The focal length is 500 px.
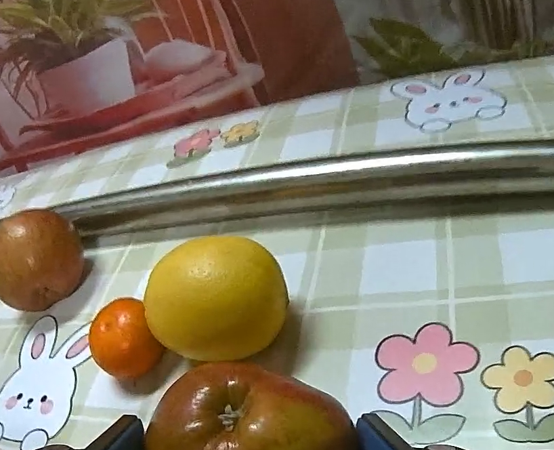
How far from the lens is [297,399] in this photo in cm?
12.4

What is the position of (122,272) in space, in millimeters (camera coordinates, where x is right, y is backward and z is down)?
(-96, -305, 28)

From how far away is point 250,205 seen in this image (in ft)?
0.932

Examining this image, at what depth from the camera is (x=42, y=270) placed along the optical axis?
27.6 centimetres

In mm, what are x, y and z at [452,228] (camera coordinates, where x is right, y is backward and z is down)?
(86, -238, 0)

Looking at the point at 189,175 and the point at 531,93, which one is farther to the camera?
the point at 189,175

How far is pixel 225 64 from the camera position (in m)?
0.609

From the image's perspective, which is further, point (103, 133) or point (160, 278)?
point (103, 133)

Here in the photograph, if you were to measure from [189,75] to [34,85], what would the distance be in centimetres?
23.0

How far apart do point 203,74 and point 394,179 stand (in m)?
0.435

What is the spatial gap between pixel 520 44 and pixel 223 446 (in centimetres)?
57.0

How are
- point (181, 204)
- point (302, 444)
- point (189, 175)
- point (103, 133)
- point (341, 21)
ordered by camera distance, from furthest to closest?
point (103, 133) → point (341, 21) → point (189, 175) → point (181, 204) → point (302, 444)

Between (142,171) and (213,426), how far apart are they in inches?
12.40

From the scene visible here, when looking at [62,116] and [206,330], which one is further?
[62,116]

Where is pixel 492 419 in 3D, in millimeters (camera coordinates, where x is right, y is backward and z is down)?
(78, -160, 66)

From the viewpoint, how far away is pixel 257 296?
0.198 m

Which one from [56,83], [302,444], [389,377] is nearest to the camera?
[302,444]

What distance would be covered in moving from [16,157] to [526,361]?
77.4 centimetres

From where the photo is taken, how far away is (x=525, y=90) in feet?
1.032

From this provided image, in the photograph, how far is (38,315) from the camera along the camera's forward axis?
30.3 cm

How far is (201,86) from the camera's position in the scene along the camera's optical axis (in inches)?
24.74

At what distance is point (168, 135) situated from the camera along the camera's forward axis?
447 millimetres

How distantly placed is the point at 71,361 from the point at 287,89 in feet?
1.505
